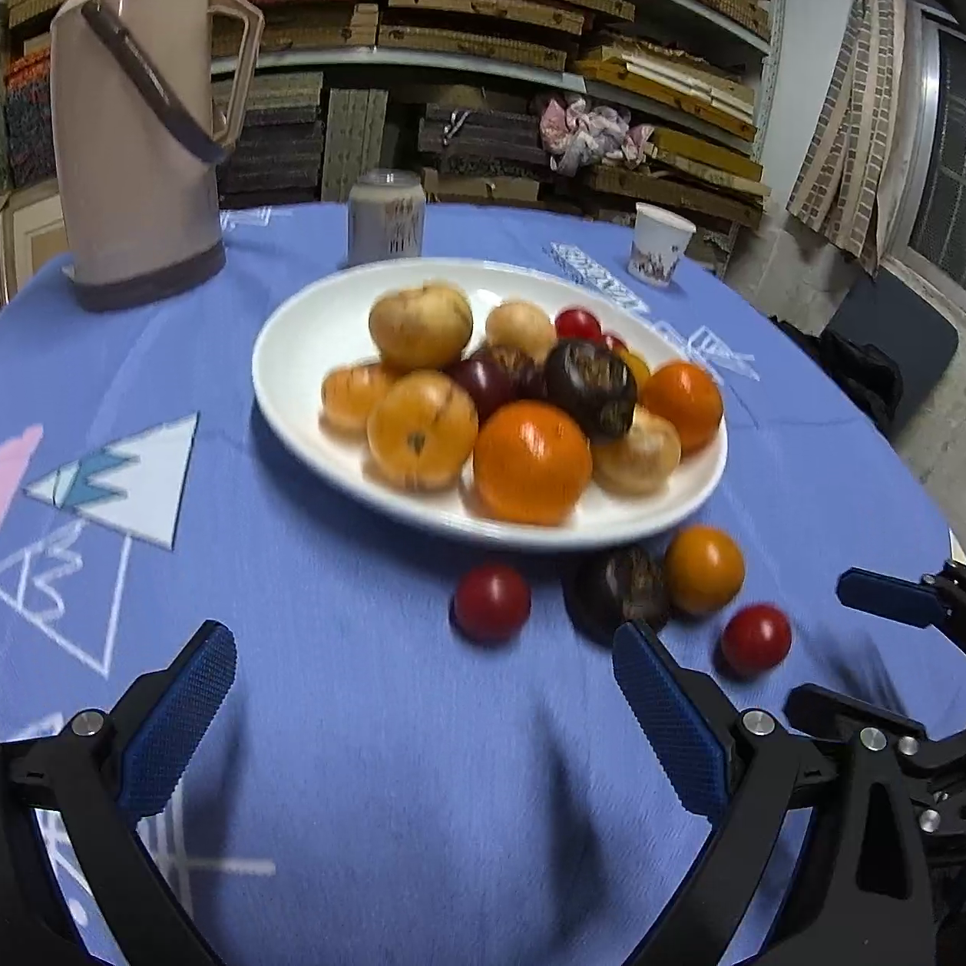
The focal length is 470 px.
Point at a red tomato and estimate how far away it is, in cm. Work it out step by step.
Pixel: (491, 603)
Endpoints: (477, 644), (506, 566)
Apparent span = √((506 - 477)² + (644 - 566)²) = 83 px
Physical span ≈ 2.9 cm
Distance = focal length × physical span / apparent span = 470 × 2.9 / 83 = 16.4 cm
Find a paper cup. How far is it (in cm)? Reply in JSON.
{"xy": [658, 243], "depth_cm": 42.0}
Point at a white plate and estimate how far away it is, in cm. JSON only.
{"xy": [301, 398], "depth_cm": 22.8}
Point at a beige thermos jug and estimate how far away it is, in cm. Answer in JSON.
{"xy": [140, 137], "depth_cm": 23.5}
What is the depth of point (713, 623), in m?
0.175
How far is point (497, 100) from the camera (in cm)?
102.3
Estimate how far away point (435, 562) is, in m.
0.188
